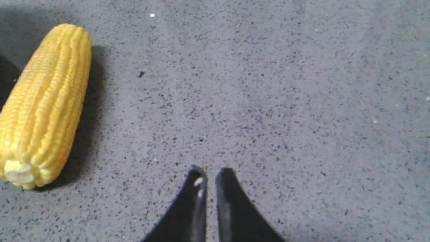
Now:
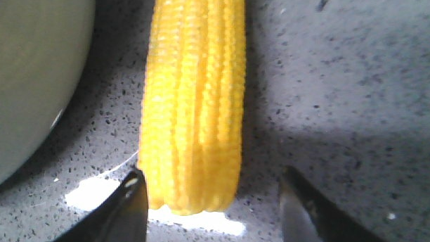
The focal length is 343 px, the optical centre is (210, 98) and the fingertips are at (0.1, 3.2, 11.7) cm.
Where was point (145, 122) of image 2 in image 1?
[2, 111]
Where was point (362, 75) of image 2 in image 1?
[161, 104]
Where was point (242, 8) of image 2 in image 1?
[85, 66]
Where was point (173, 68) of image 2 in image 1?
[28, 80]
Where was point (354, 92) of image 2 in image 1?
[156, 113]
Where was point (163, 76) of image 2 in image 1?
[20, 85]
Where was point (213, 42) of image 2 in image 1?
[58, 70]
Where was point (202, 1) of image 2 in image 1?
[56, 53]
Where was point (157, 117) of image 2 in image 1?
[9, 106]
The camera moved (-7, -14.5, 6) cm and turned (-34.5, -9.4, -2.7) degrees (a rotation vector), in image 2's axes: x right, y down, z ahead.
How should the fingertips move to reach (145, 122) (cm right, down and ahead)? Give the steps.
In image 1: (2, 111)
Lens distortion: small
With the camera's turn undone = (2, 111) rotated by (34.5, 9.4, 2.7) degrees = (49, -120)
Disparity in y = -120 - 122 = -242 px
Pixels from centre = -120 - 98 = -218 px
Depth = (focal length * move down - pixels from centre * move ahead) / disparity = (343 * (-14.5) - (-218) * 6) / (-242) = (-4973.5 - (-1308)) / (-242) = -3665.5 / (-242) = 15.1 cm
Right of the camera = (x - centre x) * depth / focal length = (145 - 210) * 15.1 / 343 = -2.9 cm
Down from the camera = (y - centre y) * depth / focal length = (122 - 98) * 15.1 / 343 = 1.1 cm
From the fingertips = (right, down, depth) - fingertips = (-2.9, 1.1, 15.1) - (0.1, 3.2, 11.7) = (-3.0, -2.1, 3.4) cm
Would closing now pinch that exact spot? no
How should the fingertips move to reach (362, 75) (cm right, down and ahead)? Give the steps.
In image 1: (161, 104)
Lens distortion: small
With the camera's turn undone = (161, 104) rotated by (34.5, 9.4, 2.7) degrees = (221, -130)
Disparity in y = -130 - 75 = -205 px
Pixels from centre = -130 - 98 = -228 px
Depth = (focal length * move down - pixels from centre * move ahead) / disparity = (343 * (-14.5) - (-228) * 6) / (-205) = (-4973.5 - (-1368)) / (-205) = -3605.5 / (-205) = 17.6 cm
Right of the camera = (x - centre x) * depth / focal length = (362 - 210) * 17.6 / 343 = 7.8 cm
Down from the camera = (y - centre y) * depth / focal length = (75 - 98) * 17.6 / 343 = -1.2 cm
From the fingertips = (right, down, depth) - fingertips = (7.8, -1.2, 17.6) - (0.1, 3.2, 11.7) = (7.7, -4.4, 5.9) cm
Would closing now pinch that exact spot? no
